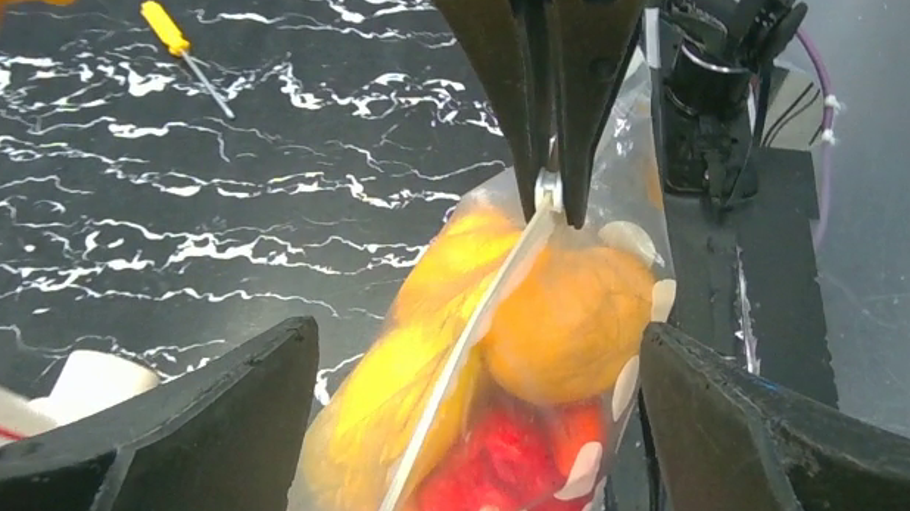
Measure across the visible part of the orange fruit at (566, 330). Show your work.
Physical size ~ 7.3 cm
Edges: (520, 397), (622, 252)
Apparent size = sqrt((622 - 520)**2 + (397 - 252)**2) = 177 px
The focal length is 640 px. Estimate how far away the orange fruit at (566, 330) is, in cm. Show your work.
Distance = focal length * physical size / apparent size = 640 * 7.3 / 177 = 26.4 cm
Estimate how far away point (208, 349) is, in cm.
44.4
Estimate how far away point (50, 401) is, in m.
0.25
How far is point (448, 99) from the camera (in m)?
0.55
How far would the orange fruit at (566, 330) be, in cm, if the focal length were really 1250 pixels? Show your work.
Distance = focal length * physical size / apparent size = 1250 * 7.3 / 177 = 51.6 cm
